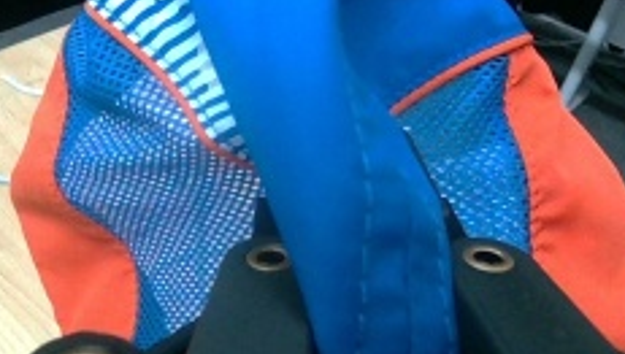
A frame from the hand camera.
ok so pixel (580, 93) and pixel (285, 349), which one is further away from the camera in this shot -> pixel (580, 93)
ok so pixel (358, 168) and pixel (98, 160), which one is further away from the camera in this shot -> pixel (98, 160)
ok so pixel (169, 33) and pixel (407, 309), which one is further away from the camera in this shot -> pixel (169, 33)
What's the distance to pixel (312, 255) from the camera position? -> 7.1 cm
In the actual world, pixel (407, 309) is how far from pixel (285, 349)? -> 1.7 cm
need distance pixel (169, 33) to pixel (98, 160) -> 3.0 cm
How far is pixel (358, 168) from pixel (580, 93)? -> 191.3 cm
